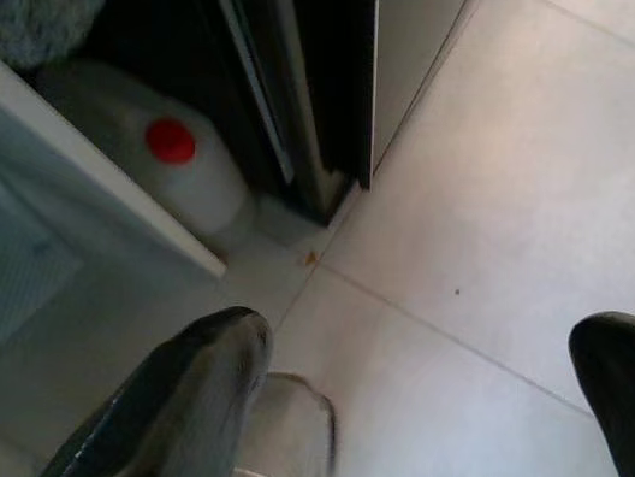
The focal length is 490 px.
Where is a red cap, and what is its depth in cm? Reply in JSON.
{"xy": [173, 143], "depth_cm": 45.8}
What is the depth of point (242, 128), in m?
0.498
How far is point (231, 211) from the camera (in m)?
0.599
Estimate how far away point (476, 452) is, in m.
0.644
